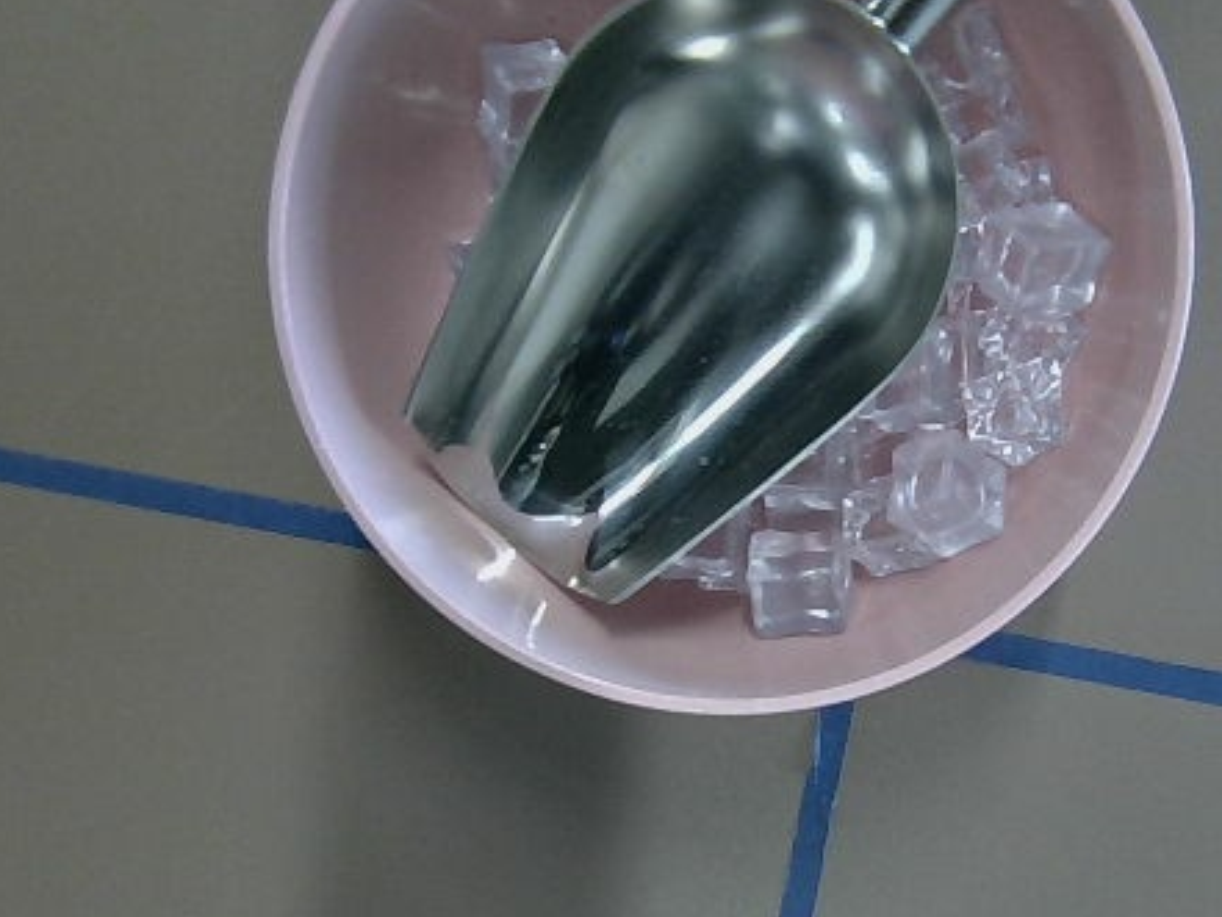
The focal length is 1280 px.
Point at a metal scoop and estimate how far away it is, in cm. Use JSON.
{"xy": [710, 261], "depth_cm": 27.9}
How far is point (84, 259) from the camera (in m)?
0.376
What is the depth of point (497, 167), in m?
0.335
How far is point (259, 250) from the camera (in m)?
0.375
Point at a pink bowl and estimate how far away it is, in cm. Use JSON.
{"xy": [378, 187], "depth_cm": 31.0}
